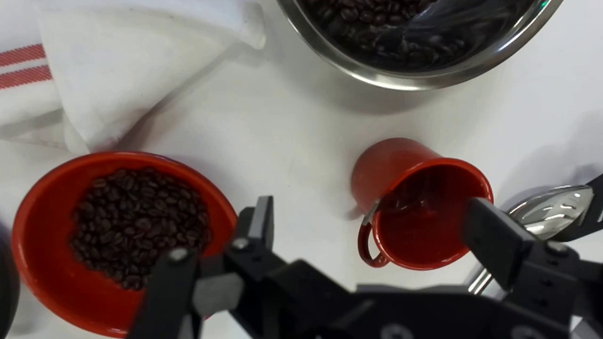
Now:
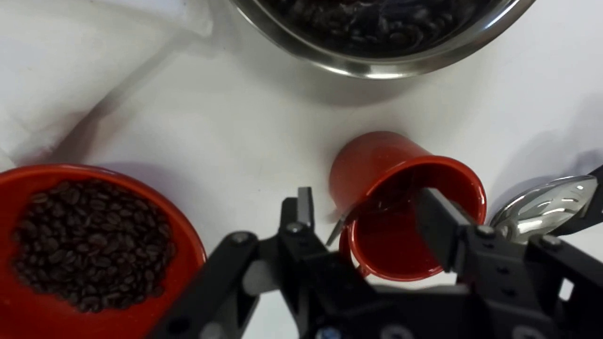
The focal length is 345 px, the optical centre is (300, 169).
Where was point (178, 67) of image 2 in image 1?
[227, 74]
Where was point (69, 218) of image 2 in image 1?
[121, 203]
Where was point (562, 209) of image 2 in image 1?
[562, 215]
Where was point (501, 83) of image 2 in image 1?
[509, 99]
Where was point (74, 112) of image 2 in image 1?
[140, 108]
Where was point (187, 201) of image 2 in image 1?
[224, 193]
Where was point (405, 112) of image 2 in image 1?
[422, 122]
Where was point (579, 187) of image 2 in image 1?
[576, 195]
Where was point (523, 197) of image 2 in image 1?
[525, 203]
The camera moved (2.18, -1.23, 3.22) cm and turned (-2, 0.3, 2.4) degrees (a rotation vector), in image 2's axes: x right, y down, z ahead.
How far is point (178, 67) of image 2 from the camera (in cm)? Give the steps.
In image 1: (227, 74)
Lens distortion: small
Corrected for the turn = (227, 74) rotated by (2, -0.3, -2.4) degrees = (220, 64)
Disparity in x = 220 - 178 = 42 px
Pixels from centre = 220 - 300 = -80 px
Depth = (focal length * move right - pixels from centre * move ahead) / disparity = (345 * 2.18 - (-80) * 3.22) / 42 = (752.1 - (-257.6)) / 42 = 1009.7 / 42 = 24.0 cm
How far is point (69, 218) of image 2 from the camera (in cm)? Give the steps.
In image 1: (121, 203)
Lens distortion: small
Corrected for the turn = (121, 203) rotated by (2, -0.3, -2.4) degrees = (121, 198)
Disparity in x = 121 - 69 = 52 px
Pixels from centre = 121 - 300 = -179 px
Depth = (focal length * move right - pixels from centre * move ahead) / disparity = (345 * 2.18 - (-179) * 3.22) / 52 = (752.1 - (-576.38)) / 52 = 1328.48 / 52 = 25.5 cm
